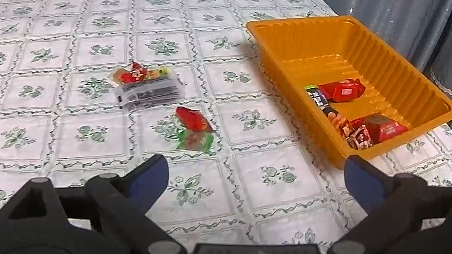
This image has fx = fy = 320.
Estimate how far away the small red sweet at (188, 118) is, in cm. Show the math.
True size ≈ 4.1 cm
Edge pixels: (177, 115), (209, 125)
Size in pixels = √((209 - 177)² + (125 - 115)²) = 34 px
Distance from the camera = focal length · true size / size in pixels = 320 · 4.1 / 34 = 38.6 cm
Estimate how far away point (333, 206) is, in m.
0.316
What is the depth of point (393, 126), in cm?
37.6
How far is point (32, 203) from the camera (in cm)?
7.4
